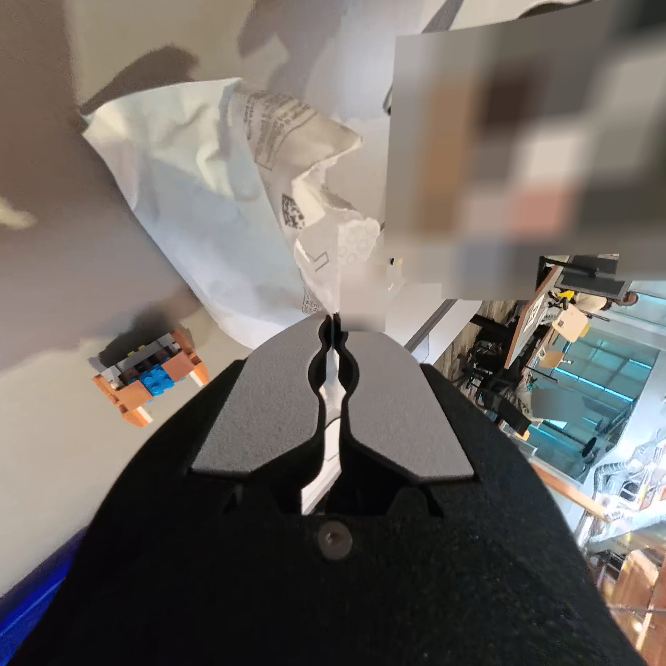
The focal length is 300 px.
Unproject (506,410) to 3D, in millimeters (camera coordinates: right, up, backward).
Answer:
(2086, -924, -3567)

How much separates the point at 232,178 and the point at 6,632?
385 millimetres

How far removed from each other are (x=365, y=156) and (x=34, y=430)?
0.382 metres

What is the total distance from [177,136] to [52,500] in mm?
298

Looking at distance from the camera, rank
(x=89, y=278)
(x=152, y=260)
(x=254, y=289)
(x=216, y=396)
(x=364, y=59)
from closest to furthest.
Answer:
(x=216, y=396) < (x=254, y=289) < (x=89, y=278) < (x=152, y=260) < (x=364, y=59)

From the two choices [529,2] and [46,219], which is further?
[46,219]

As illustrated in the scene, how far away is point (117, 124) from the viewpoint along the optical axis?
172mm

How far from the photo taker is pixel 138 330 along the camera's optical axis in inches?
9.32

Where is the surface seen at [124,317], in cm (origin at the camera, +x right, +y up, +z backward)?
(-15.9, 1.2, -22.6)

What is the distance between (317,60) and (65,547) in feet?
1.579

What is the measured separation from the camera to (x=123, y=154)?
179mm

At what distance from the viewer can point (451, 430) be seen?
0.075m

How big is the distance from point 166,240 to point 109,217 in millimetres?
36

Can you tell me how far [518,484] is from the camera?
63mm

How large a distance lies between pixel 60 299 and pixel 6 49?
127mm

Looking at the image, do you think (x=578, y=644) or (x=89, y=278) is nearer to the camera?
(x=578, y=644)

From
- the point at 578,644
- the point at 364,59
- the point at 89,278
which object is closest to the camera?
the point at 578,644

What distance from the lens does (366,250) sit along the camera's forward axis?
0.128 m

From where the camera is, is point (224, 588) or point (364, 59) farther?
point (364, 59)

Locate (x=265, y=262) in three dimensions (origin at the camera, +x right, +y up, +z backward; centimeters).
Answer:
(-3.6, 3.8, -15.9)

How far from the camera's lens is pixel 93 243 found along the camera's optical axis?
0.195m

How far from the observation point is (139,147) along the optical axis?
173mm

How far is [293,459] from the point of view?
0.068 meters
